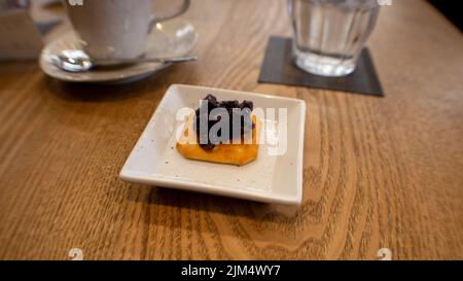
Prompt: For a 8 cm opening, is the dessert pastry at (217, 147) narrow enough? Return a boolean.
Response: True

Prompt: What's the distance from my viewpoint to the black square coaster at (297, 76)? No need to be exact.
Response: 35 cm.

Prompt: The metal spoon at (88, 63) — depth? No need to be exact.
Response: 32 cm.

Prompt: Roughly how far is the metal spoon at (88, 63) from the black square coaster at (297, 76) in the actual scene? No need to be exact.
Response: 17 cm.

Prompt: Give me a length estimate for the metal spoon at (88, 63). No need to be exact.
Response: 12 cm.

